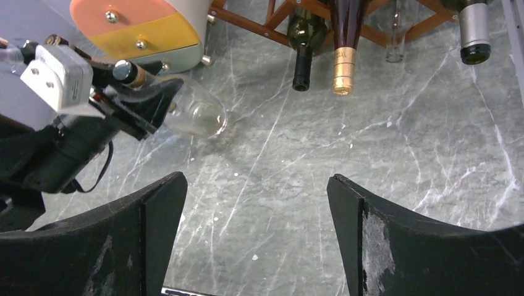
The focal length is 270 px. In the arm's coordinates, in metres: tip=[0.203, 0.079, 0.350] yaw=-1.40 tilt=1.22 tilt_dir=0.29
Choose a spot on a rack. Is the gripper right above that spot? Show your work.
Rack: at (277, 15)
Where the gripper would land: (325, 219)
Offset right in the image ≈ -0.046 m
Offset up in the image ≈ 0.340 m
Image right, in the arm's axes = (cos(yaw), sin(yaw)) = (cos(-1.40), sin(-1.40)) = (0.170, -0.985)
Image up, in the arm's axes = (-sin(yaw), cos(yaw)) = (0.985, 0.170)
Move = offset right * image right + offset up * image up = -0.046 * (0.170, -0.985) + 0.340 * (0.985, 0.170) = (0.327, 0.103) m
New position = tip + move = (0.203, 0.079) + (0.327, 0.103) = (0.530, 0.182) m
Distance to move = sqrt(0.327^2 + 0.103^2) = 0.343 m
Lined up (within 0.02 m)? 0.343 >= 0.02, so no
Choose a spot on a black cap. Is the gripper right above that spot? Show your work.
Black cap: at (475, 53)
Where the gripper would land: (325, 219)
Offset right in the image ≈ 0.204 m
Offset up in the image ≈ 0.175 m
Image right, in the arm's axes = (cos(yaw), sin(yaw)) = (cos(-1.40), sin(-1.40)) = (0.170, -0.985)
Image up, in the arm's axes = (-sin(yaw), cos(yaw)) = (0.985, 0.170)
Move = offset right * image right + offset up * image up = 0.204 * (0.170, -0.985) + 0.175 * (0.985, 0.170) = (0.207, -0.171) m
New position = tip + move = (0.203, 0.079) + (0.207, -0.171) = (0.410, -0.092) m
Distance to move = sqrt(0.207^2 + (-0.171)^2) = 0.268 m
Lined up (within 0.02 m)? 0.268 >= 0.02, so no
